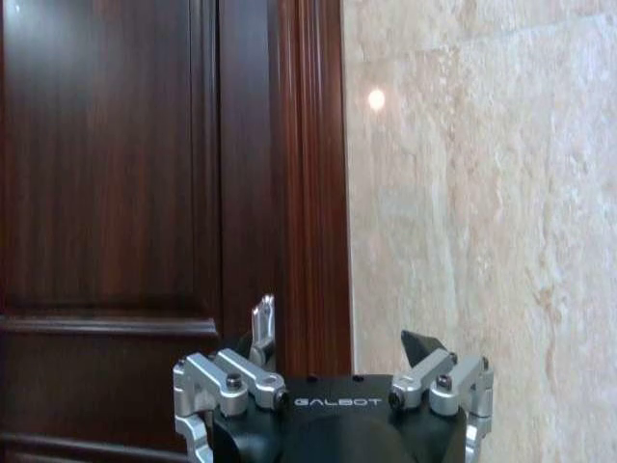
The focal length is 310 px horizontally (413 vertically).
Input: Which has the lower depth value, pixel x=219, y=121 or pixel x=549, y=118?
Output: Pixel x=549, y=118.
Input: Find the distance between pixel x=447, y=122 and the camera.
Output: 296 millimeters.
Input: How far away does pixel x=299, y=394 sit from the point where this was shot?
Output: 141 millimeters.
Input: What's the camera's distance to pixel x=479, y=78?
Output: 289 millimeters.
Input: If I drew a straight line from pixel x=479, y=78 to pixel x=549, y=118, how long would it be?
Output: 64 millimeters.
Input: What's the depth of pixel x=441, y=175 in this frame?
Output: 296 millimeters.
Input: Is pixel x=421, y=80 more distant from the camera than 500 millimeters? Return a boolean.
Output: False
